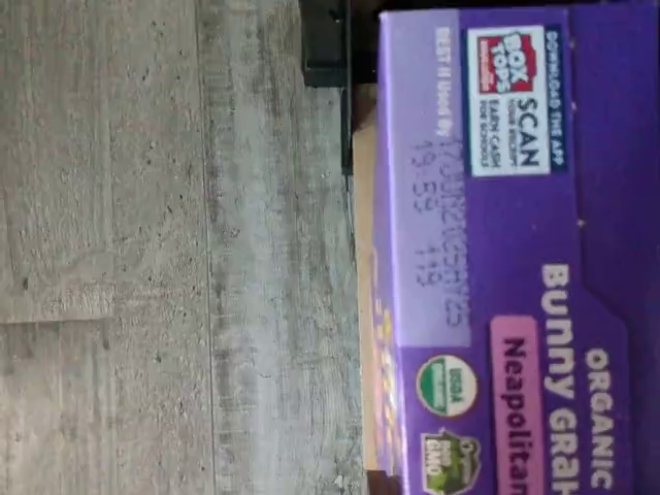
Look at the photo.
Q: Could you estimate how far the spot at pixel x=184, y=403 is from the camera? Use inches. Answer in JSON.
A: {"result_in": 14.7}
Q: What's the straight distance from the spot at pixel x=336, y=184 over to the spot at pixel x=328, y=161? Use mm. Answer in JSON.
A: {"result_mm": 15}
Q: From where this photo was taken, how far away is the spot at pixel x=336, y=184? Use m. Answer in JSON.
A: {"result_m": 0.381}
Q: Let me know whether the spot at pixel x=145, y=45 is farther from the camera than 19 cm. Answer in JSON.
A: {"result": true}
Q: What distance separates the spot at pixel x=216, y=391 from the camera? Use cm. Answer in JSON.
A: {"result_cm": 37.3}
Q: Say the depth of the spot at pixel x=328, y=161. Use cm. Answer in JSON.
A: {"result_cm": 38.1}
